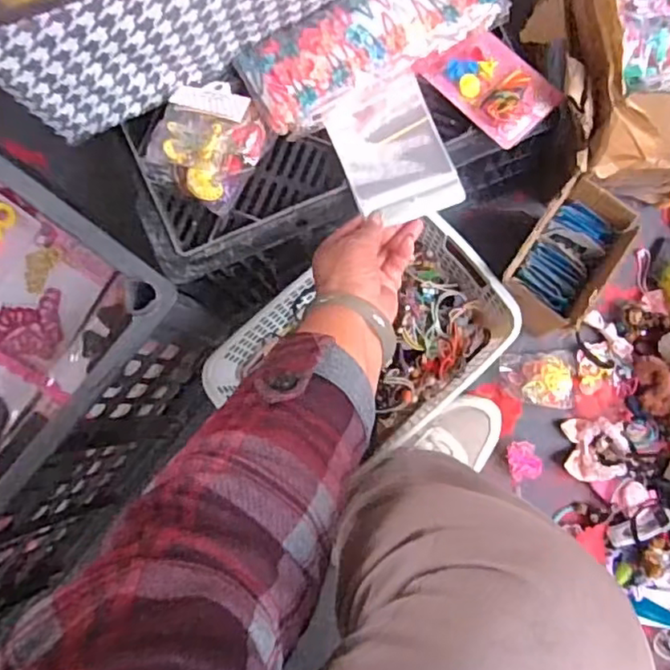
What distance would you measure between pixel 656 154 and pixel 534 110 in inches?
4.84

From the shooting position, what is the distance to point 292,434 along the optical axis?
0.36 meters

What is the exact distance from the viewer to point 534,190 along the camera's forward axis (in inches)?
28.92

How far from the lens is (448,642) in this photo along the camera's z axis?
0.847ft

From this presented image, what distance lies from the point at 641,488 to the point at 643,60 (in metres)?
0.45

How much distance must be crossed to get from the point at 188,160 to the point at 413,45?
212 millimetres

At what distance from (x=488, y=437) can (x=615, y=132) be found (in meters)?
0.34

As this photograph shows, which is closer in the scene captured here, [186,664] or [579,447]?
[186,664]

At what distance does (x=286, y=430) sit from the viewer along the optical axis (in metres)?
0.36

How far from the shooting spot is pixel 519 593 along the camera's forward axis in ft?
0.84

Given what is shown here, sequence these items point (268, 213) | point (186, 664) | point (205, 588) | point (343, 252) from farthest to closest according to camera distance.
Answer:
1. point (268, 213)
2. point (343, 252)
3. point (205, 588)
4. point (186, 664)

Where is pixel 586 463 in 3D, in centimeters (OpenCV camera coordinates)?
(28.9, 14.7, 67.1)

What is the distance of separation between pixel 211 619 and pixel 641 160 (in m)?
0.51

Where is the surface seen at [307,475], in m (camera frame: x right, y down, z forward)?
(-0.012, 0.078, 0.352)

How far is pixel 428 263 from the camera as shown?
27.90 inches

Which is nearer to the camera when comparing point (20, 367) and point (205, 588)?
point (205, 588)

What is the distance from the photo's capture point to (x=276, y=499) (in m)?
0.34

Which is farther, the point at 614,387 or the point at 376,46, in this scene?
the point at 614,387

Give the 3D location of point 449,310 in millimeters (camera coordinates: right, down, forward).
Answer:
(134, -28, 686)

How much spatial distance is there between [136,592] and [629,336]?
24.55 inches

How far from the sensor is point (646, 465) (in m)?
0.66

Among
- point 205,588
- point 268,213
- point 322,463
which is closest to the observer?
point 205,588

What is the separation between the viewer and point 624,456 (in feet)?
2.17
